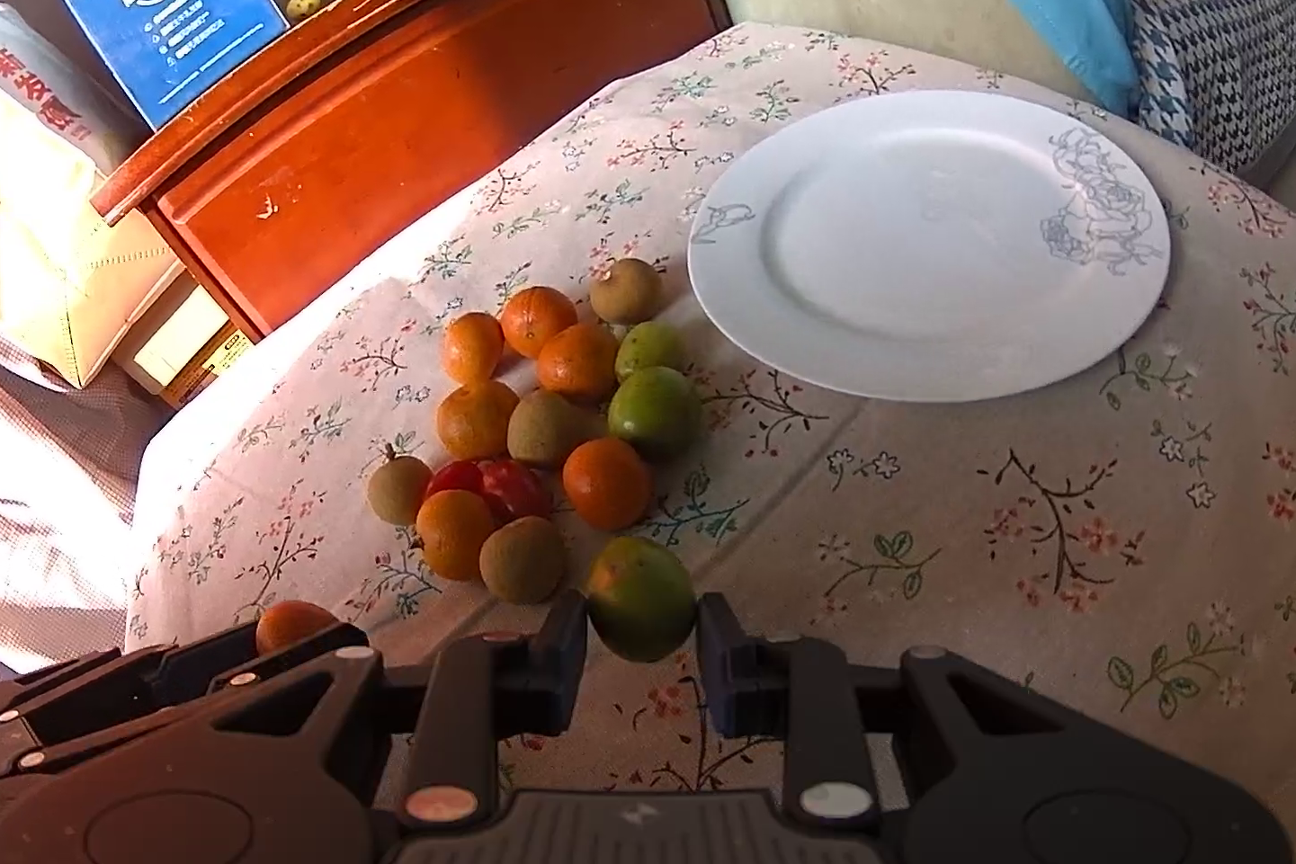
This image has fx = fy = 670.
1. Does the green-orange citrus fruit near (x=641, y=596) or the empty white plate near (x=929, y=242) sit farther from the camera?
empty white plate
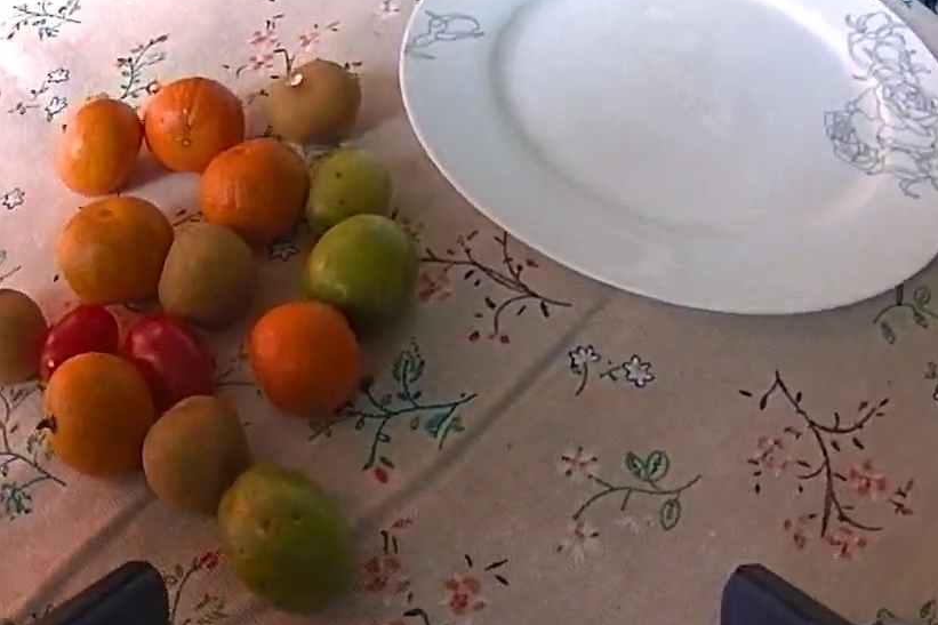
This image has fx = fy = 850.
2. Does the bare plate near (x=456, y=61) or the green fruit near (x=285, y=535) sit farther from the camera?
bare plate
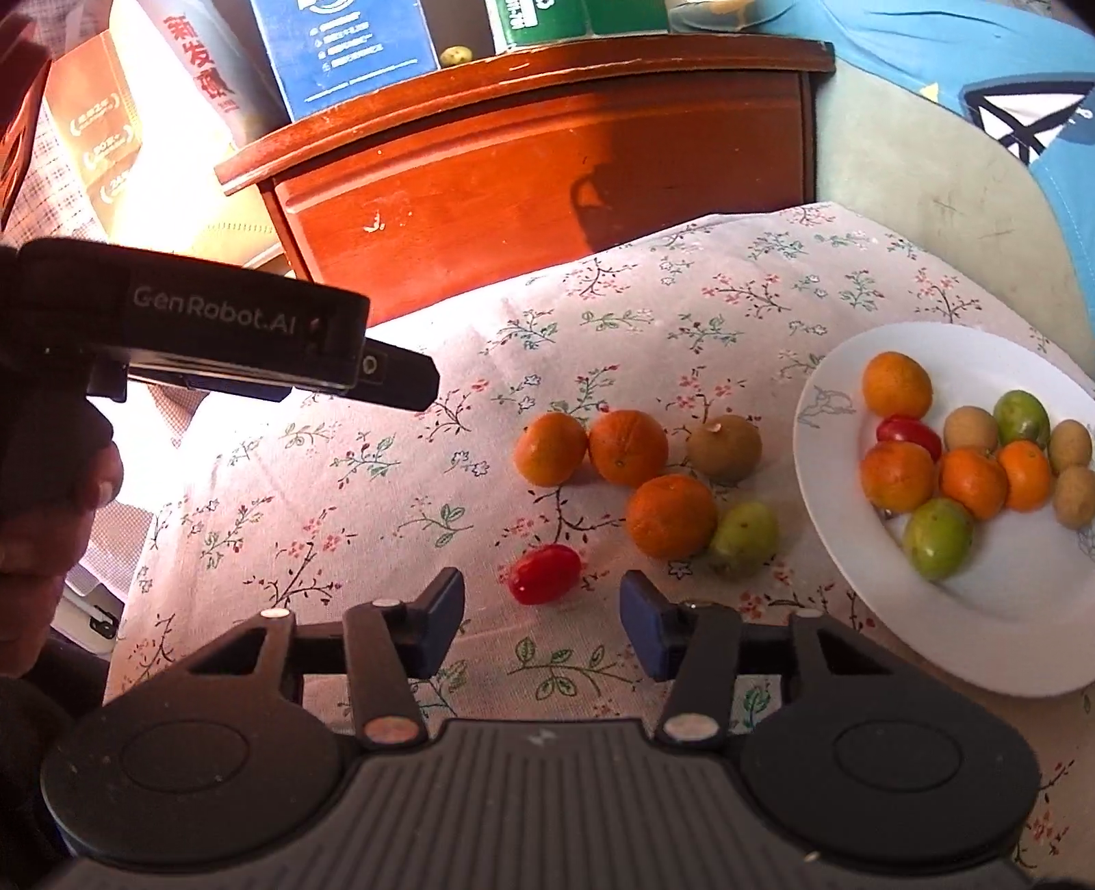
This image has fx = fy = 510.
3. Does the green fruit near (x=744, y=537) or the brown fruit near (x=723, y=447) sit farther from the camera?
brown fruit
